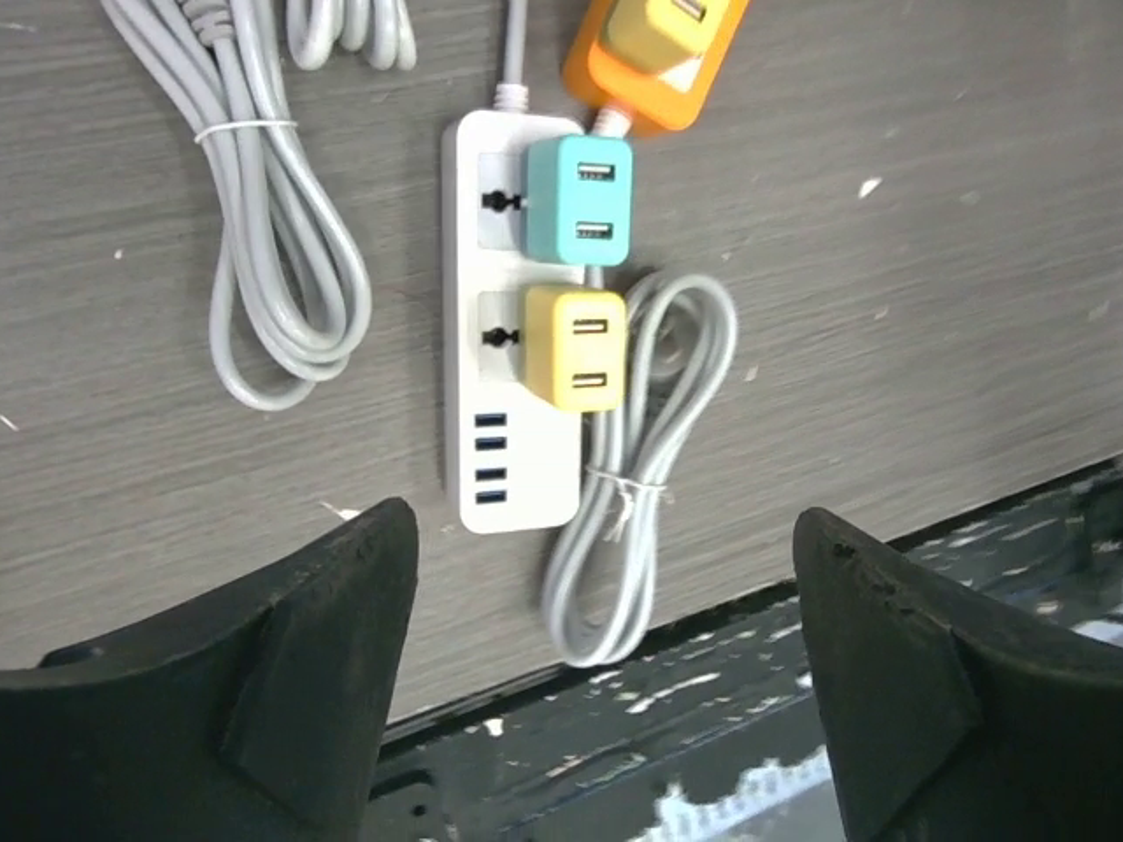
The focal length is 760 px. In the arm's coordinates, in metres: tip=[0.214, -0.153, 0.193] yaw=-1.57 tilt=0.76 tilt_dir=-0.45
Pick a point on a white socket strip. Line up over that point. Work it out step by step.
White socket strip: pixel (509, 437)
Where the gripper would land: (457, 399)
Offset right in the picture ~ 0.019 m
Offset up in the picture ~ -0.017 m
Picture right, in the arm's axes = (cos(yaw), sin(yaw)) = (cos(-1.57), sin(-1.57)) = (0.001, -1.000)
Picture up, in the arm's axes = (-sin(yaw), cos(yaw)) = (1.000, 0.001)
Move = offset right * picture right + offset up * picture up = 0.019 * (0.001, -1.000) + (-0.017) * (1.000, 0.001) = (-0.017, -0.019) m
New position = tip + move = (0.214, -0.153) + (-0.017, -0.019) = (0.197, -0.172) m
Length of the move = sqrt((-0.017)**2 + (-0.019)**2) = 0.025 m
Lined up before moving (within 0.02 m)? 0.025 >= 0.02, so no
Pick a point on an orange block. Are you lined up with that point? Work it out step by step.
Orange block: pixel (664, 97)
Where the gripper would land: (457, 399)
Offset right in the picture ~ 0.080 m
Offset up in the picture ~ 0.111 m
Picture right, in the arm's axes = (cos(yaw), sin(yaw)) = (cos(-1.57), sin(-1.57)) = (0.001, -1.000)
Picture up, in the arm's axes = (-sin(yaw), cos(yaw)) = (1.000, 0.001)
Move = offset right * picture right + offset up * picture up = 0.080 * (0.001, -1.000) + 0.111 * (1.000, 0.001) = (0.111, -0.080) m
New position = tip + move = (0.214, -0.153) + (0.111, -0.080) = (0.325, -0.233) m
Length of the move = sqrt(0.111**2 + (-0.080)**2) = 0.137 m
Lined up (within 0.02 m)? 0.137 >= 0.02, so no
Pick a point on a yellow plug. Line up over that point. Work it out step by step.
Yellow plug: pixel (571, 314)
Where the gripper would land: (457, 399)
Offset right in the picture ~ 0.029 m
Offset up in the picture ~ 0.033 m
Picture right, in the arm's axes = (cos(yaw), sin(yaw)) = (cos(-1.57), sin(-1.57)) = (0.001, -1.000)
Picture up, in the arm's axes = (-sin(yaw), cos(yaw)) = (1.000, 0.001)
Move = offset right * picture right + offset up * picture up = 0.029 * (0.001, -1.000) + 0.033 * (1.000, 0.001) = (0.033, -0.029) m
New position = tip + move = (0.214, -0.153) + (0.033, -0.029) = (0.247, -0.182) m
Length of the move = sqrt(0.033**2 + (-0.029)**2) = 0.044 m
Lined up before moving (within 0.02 m)? 0.044 >= 0.02, so no
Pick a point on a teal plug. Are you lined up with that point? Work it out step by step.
Teal plug: pixel (576, 209)
Where the gripper would land: (457, 399)
Offset right in the picture ~ 0.030 m
Offset up in the picture ~ 0.066 m
Picture right, in the arm's axes = (cos(yaw), sin(yaw)) = (cos(-1.57), sin(-1.57)) = (0.001, -1.000)
Picture up, in the arm's axes = (-sin(yaw), cos(yaw)) = (1.000, 0.001)
Move = offset right * picture right + offset up * picture up = 0.030 * (0.001, -1.000) + 0.066 * (1.000, 0.001) = (0.066, -0.030) m
New position = tip + move = (0.214, -0.153) + (0.066, -0.030) = (0.280, -0.183) m
Length of the move = sqrt(0.066**2 + (-0.030)**2) = 0.072 m
Lined up (within 0.02 m)? 0.072 >= 0.02, so no
